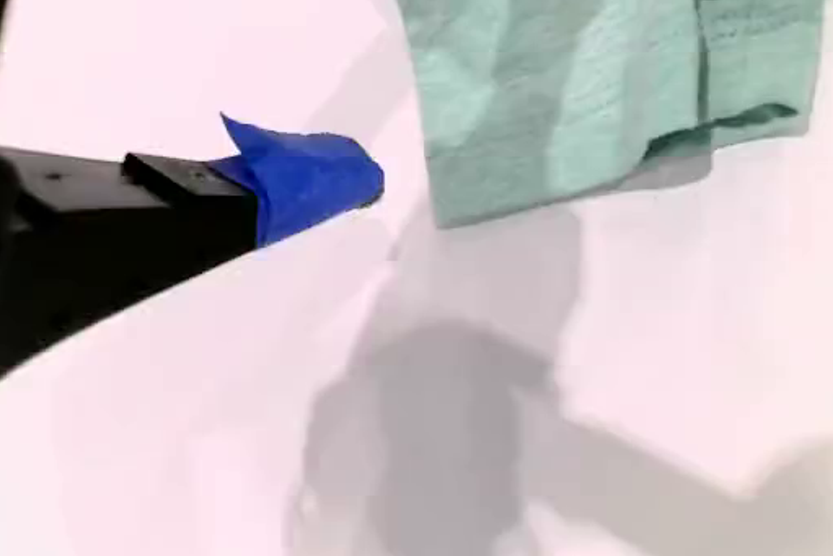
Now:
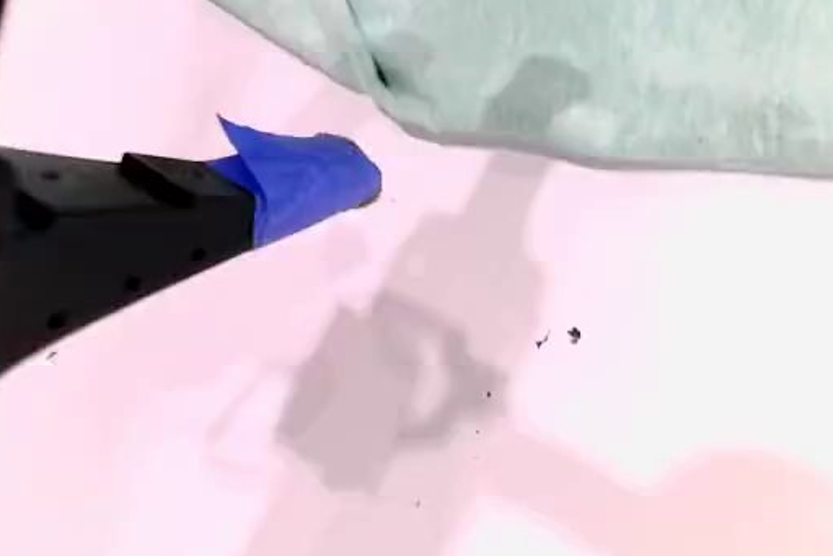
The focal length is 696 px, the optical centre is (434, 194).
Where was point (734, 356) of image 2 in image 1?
out of view
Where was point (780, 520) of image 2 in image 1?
out of view
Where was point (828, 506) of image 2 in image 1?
out of view
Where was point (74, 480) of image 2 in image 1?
out of view
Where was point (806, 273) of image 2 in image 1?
out of view
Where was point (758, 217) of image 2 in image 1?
out of view
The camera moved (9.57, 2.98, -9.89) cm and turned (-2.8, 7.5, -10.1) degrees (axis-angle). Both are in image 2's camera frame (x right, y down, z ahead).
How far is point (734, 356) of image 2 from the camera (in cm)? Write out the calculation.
Same point in image 1: out of view, so can't triangulate
Depth by eye ≈ 12.2 cm
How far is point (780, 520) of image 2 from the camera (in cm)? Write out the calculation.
Same point in image 1: out of view, so can't triangulate
Depth by eye ≈ 11.5 cm
